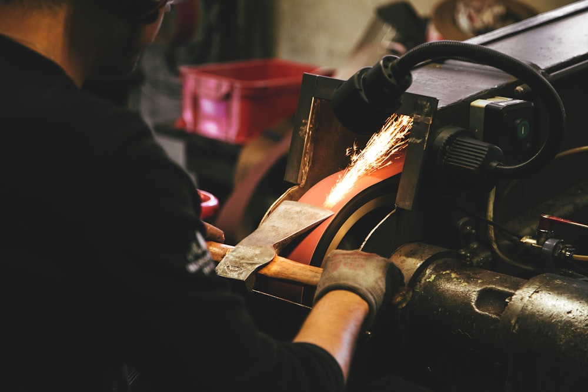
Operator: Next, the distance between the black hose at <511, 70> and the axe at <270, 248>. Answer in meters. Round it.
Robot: Straight line: 0.4m.
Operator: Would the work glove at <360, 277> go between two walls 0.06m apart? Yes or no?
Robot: No.
